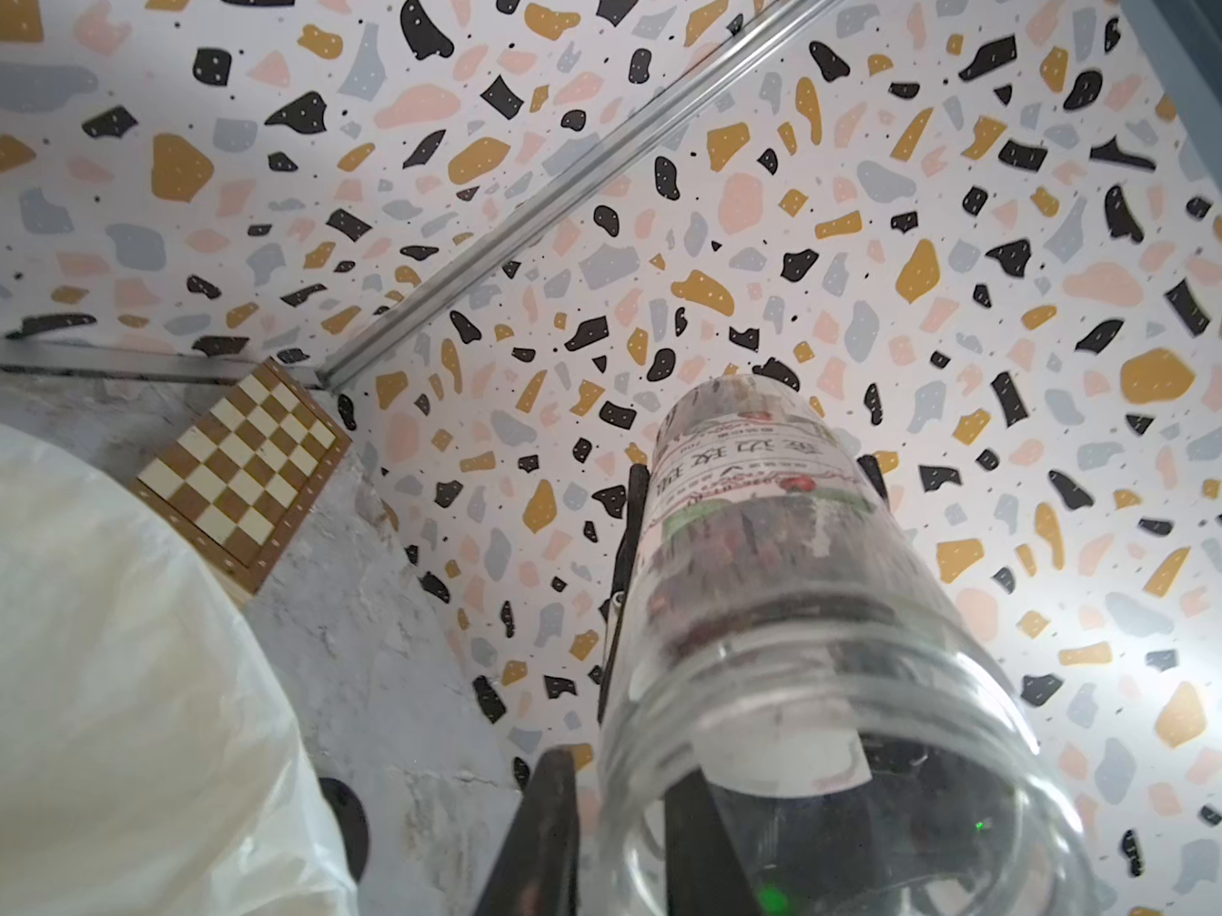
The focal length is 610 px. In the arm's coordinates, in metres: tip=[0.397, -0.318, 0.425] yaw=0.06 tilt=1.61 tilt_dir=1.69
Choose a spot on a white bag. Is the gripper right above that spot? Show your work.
White bag: at (38, 777)
Going straight down, the gripper lands at: (621, 783)
Error right in the picture ≈ -0.043 m
Error up in the picture ≈ 0.056 m
Picture right, in the arm's axes = (cos(yaw), sin(yaw)) = (cos(0.06), sin(0.06)) = (0.998, 0.060)
Picture up, in the arm's axes = (-sin(yaw), cos(yaw)) = (-0.060, 0.998)
Move = error right · picture right + error up · picture up = -0.043 · (0.998, 0.060) + 0.056 · (-0.060, 0.998) = (-0.046, 0.053) m
New position = tip + move = (0.397, -0.318) + (-0.046, 0.053) = (0.351, -0.265) m
Length of the move = √((-0.046)² + 0.053²) = 0.070 m
Lined up (within 0.02 m)? 0.070 ≥ 0.02, so no
